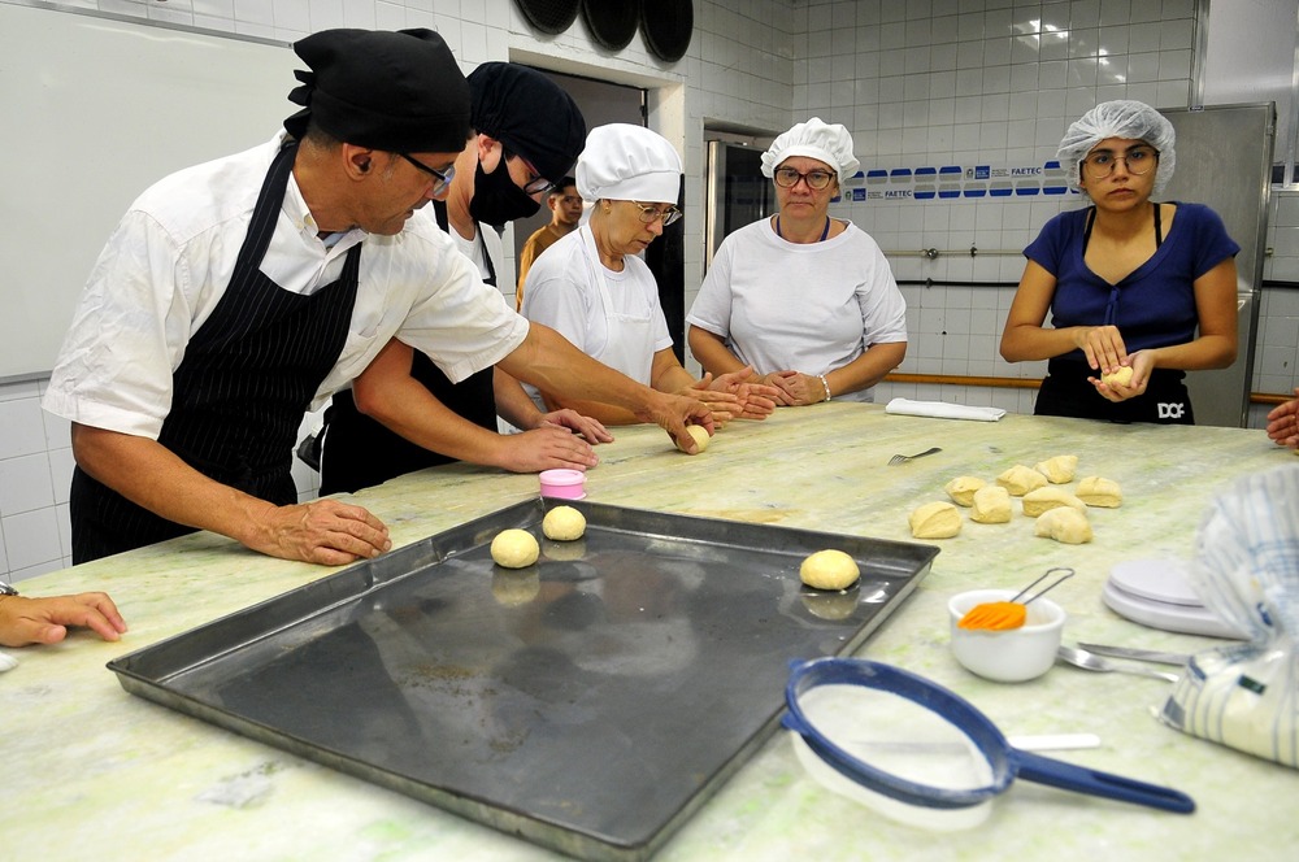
Seen from the camera, of the man wearing black cap @ 289,310 and the white ceramic bowl @ 1008,643 the further one is the man wearing black cap.
The estimated distance from the white hair cap @ 1119,127 to the white ceramic bowl @ 1008,643 is 5 ft.
The camera depth at the metal spoon @ 1107,664 is 5 ft.
The woman wearing white hair cap @ 1124,279 appears at a camera distance of 9 ft.
The camera is separated from the white hair cap @ 1119,127 by 9 ft.
In camera coordinates, the white rolled towel @ 943,410 has a depth of 9 ft.
Measured point to point, the metal spoon @ 1107,664 and the man wearing black cap @ 289,310 are 4 ft apart.
From the look of it, the point at 517,126 is 8 ft from the camera.
